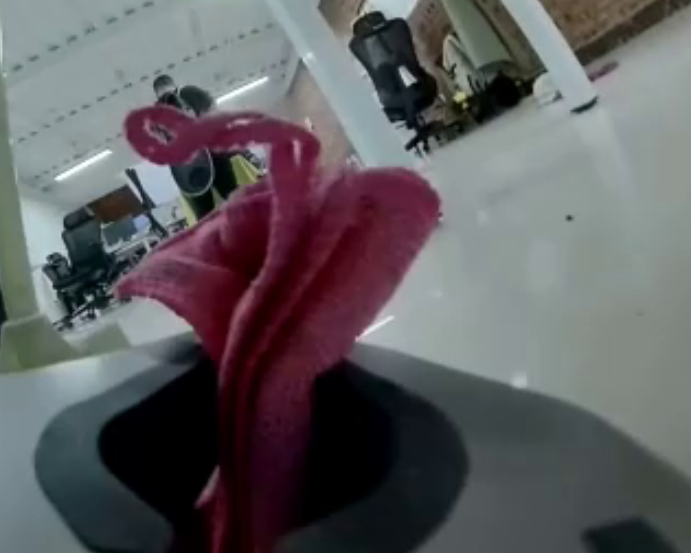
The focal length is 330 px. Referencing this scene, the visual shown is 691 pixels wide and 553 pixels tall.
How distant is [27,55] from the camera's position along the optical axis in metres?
1.886

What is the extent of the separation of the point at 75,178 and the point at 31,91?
2864 mm

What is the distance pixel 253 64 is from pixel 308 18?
607.0 cm

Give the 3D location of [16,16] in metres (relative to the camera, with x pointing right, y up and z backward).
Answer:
(-2.940, 2.183, -1.370)

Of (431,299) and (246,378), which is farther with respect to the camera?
(431,299)

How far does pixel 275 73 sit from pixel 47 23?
14.049 feet

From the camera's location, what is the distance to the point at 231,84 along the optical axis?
5.088 m

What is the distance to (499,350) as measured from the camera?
192 mm

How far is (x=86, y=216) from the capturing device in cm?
279.7

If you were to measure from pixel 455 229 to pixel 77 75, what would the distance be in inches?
186.50

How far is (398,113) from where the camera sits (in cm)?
227.4

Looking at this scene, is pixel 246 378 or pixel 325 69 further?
pixel 325 69

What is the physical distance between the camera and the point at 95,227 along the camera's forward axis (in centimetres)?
281.7

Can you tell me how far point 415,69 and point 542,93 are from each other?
3.655 ft

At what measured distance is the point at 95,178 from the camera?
17.313 feet

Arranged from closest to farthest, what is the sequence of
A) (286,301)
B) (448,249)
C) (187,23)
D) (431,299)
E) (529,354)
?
(286,301)
(529,354)
(431,299)
(448,249)
(187,23)

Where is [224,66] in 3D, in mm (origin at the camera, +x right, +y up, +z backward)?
(-1999, 3596, -4658)

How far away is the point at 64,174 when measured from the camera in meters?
4.354

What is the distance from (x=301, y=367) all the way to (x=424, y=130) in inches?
106.70

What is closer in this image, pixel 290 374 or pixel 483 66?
pixel 290 374

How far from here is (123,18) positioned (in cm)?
228.1

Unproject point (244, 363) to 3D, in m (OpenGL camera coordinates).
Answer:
(-0.026, -0.025, -0.091)

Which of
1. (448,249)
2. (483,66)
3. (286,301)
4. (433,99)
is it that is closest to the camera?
(286,301)
